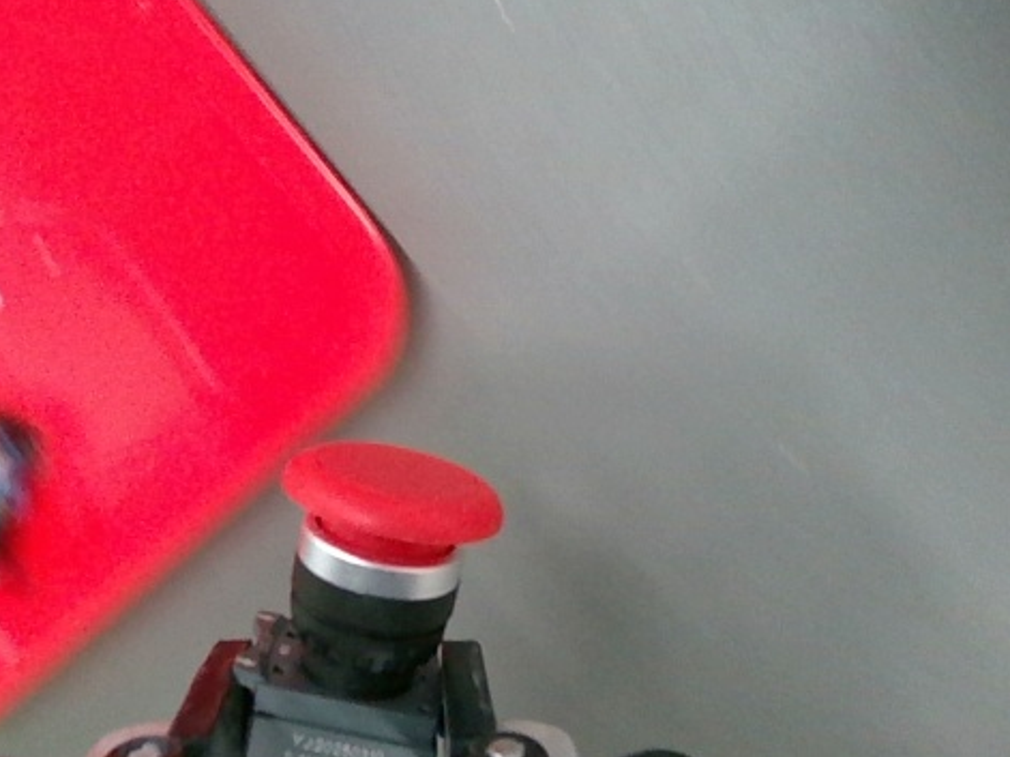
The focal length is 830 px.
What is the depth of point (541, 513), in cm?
29.0
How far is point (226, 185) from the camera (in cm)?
30.4
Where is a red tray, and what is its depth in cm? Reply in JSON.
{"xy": [11, 187], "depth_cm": 33.6}
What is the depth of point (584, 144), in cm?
26.1
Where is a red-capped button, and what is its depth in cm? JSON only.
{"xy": [387, 502], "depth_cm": 13.4}
